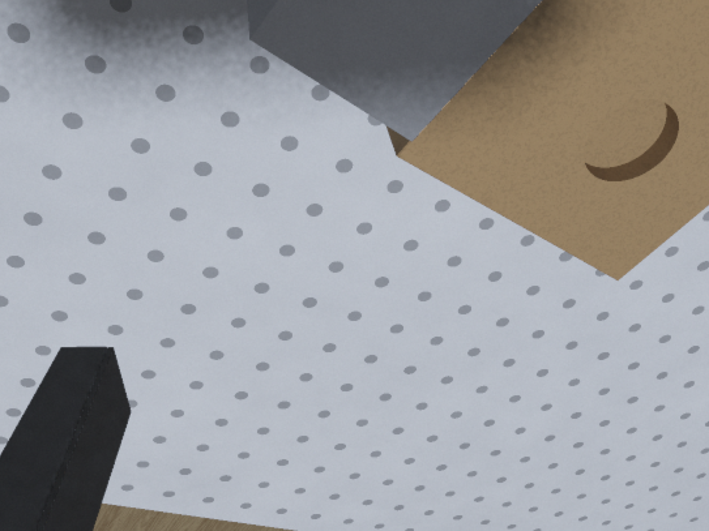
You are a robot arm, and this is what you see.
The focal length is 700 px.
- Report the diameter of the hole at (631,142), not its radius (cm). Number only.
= 3.6
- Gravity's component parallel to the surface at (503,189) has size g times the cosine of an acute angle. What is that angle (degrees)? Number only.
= 90
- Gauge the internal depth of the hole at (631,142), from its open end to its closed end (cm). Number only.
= 0.9
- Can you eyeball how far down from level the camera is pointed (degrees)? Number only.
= 46
